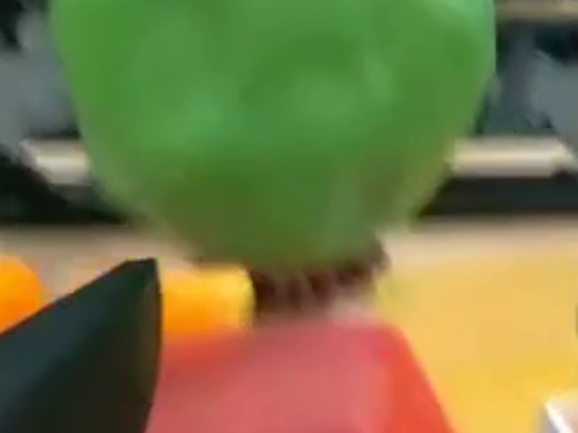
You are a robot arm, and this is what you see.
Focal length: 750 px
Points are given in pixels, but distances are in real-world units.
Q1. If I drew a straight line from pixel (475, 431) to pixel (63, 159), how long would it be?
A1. 48.1 centimeters or so.

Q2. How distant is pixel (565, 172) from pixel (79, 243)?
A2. My estimate is 46.8 centimeters.

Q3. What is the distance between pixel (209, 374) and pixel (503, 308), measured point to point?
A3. Just about 24.1 centimeters.

